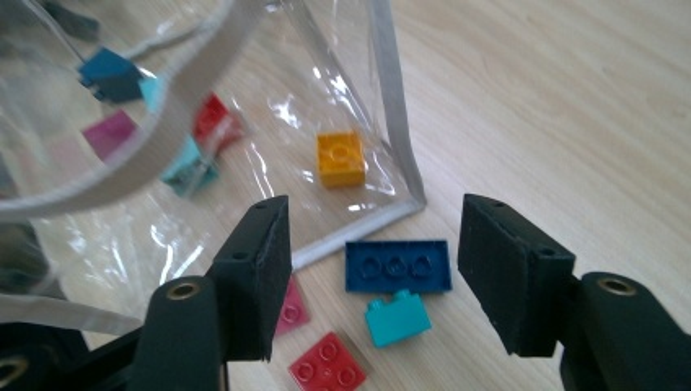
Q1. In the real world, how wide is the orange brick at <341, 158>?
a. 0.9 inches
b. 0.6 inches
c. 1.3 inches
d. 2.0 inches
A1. c

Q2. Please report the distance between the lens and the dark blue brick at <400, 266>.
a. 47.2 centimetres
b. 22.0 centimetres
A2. b

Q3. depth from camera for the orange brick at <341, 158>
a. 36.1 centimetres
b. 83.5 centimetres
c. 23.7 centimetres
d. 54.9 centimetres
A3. c

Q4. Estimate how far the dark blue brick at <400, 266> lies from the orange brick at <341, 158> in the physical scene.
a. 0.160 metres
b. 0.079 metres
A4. b

